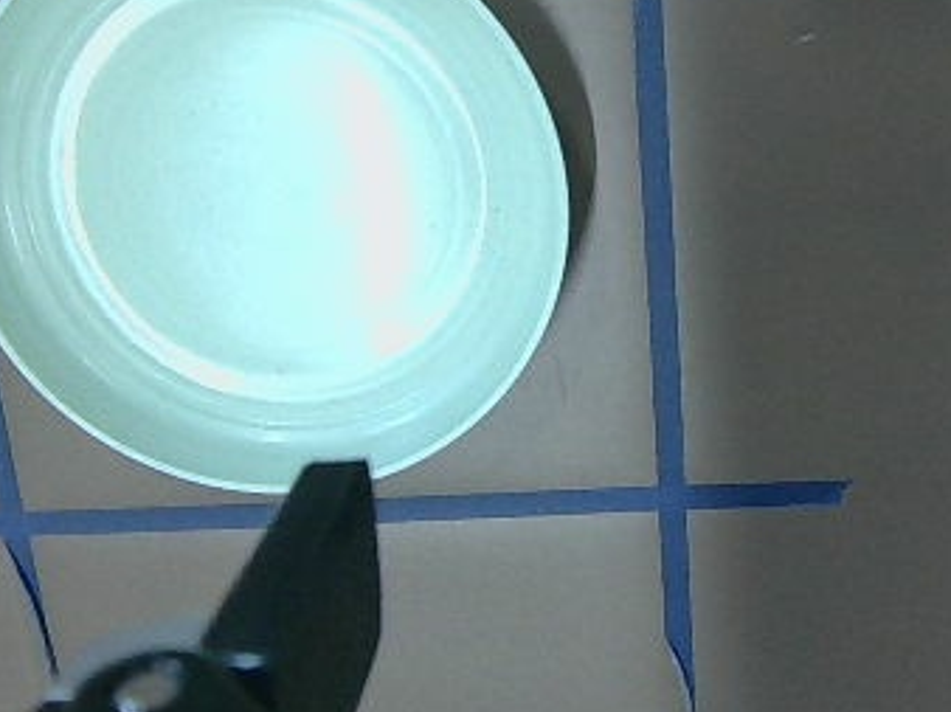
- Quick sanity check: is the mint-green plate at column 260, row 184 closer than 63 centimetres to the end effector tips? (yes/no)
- yes
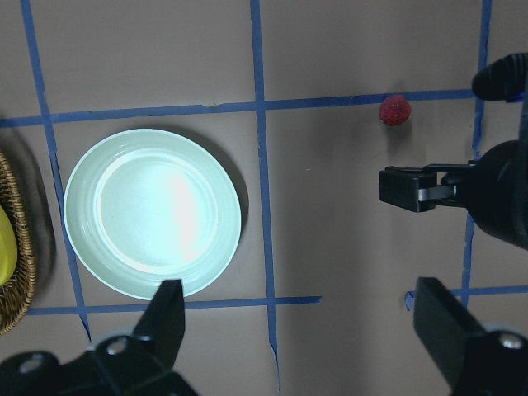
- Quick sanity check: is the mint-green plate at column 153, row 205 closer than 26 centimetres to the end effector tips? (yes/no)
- no
